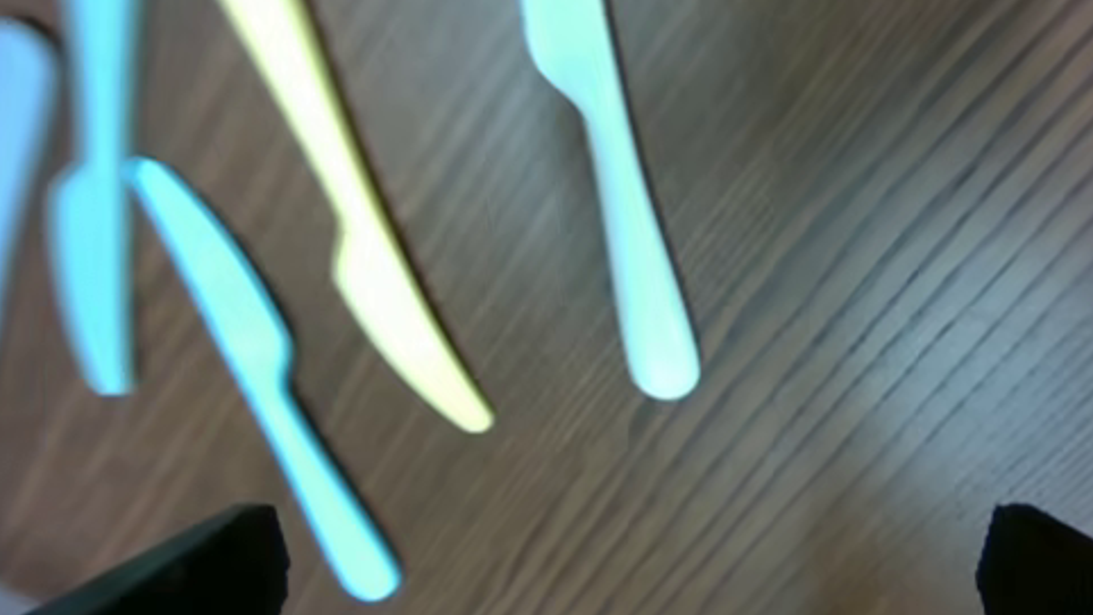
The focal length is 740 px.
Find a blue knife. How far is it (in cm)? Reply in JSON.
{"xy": [227, 289], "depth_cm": 23.4}
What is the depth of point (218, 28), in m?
0.208
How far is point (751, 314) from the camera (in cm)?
22.8
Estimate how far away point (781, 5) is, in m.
0.195
